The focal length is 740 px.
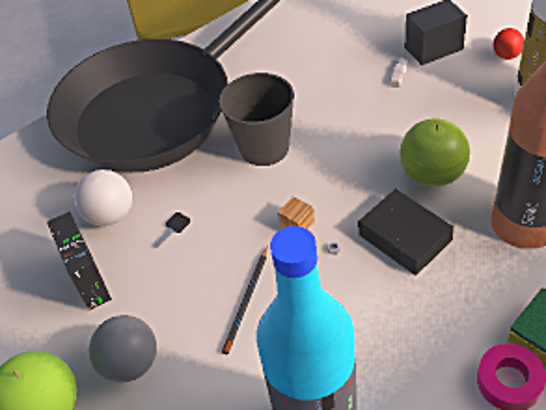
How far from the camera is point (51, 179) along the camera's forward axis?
96.1 cm

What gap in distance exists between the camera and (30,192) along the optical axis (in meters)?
0.950

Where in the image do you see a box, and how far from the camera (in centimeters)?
[79, 259], 78.0 centimeters

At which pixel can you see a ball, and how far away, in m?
(122, 349), 0.720 m

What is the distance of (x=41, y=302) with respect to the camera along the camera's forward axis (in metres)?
0.840

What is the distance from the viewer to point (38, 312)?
832mm

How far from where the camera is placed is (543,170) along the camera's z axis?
717mm

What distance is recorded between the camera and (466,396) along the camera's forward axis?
0.716 m

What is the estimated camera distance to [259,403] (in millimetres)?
735
